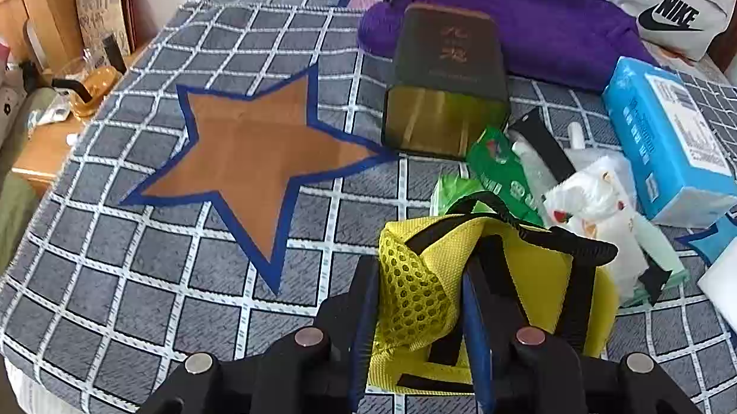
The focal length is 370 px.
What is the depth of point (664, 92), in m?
0.279
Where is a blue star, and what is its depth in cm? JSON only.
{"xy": [722, 237], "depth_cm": 25.3}
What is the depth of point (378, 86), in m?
0.301
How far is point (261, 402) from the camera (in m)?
0.053
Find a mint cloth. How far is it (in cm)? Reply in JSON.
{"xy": [659, 249], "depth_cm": 22.4}
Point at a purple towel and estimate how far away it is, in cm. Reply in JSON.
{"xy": [519, 17], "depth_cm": 42.1}
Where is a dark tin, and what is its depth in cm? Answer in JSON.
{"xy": [448, 83], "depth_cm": 22.0}
